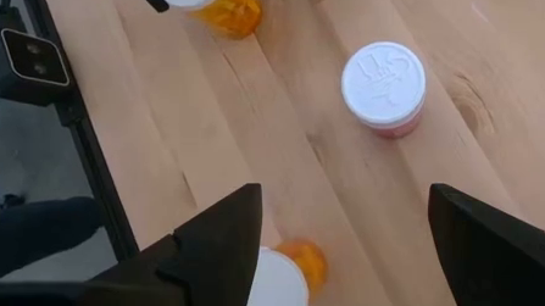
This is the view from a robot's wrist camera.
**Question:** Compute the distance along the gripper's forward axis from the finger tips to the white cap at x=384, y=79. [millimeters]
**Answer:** I'd say 82mm.

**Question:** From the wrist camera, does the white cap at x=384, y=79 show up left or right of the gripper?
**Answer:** Right, no doubt.

